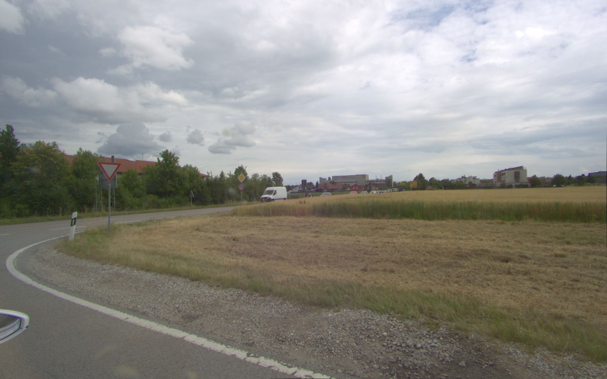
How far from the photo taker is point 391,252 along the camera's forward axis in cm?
814

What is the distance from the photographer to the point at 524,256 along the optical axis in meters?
7.40

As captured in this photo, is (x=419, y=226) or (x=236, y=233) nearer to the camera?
(x=236, y=233)

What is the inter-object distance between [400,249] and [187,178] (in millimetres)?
48587

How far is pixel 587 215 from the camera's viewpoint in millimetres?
14510

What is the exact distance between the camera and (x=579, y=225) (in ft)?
42.2

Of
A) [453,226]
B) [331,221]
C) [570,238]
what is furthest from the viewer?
[331,221]

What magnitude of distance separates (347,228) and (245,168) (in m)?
50.3

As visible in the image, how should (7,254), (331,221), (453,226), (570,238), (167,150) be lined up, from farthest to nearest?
(167,150) > (331,221) > (453,226) > (570,238) > (7,254)

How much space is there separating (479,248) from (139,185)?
141 ft

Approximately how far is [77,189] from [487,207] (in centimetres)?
3762

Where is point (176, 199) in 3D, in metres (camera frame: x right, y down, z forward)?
(-18.50, 0.64, 44.99)

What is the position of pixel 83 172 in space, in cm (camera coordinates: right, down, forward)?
(-2640, -262, 3723)

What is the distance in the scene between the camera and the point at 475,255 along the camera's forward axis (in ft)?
25.3

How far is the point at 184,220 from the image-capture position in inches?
697

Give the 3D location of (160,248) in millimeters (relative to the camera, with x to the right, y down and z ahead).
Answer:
(-4027, 1423, 8687)

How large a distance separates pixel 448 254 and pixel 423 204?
34.8ft

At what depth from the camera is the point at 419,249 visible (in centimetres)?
820

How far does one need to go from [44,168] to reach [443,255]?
126 ft

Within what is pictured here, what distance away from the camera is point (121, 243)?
33.0ft

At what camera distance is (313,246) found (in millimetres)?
9257

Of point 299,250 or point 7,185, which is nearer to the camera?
point 299,250

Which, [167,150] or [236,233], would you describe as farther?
[167,150]
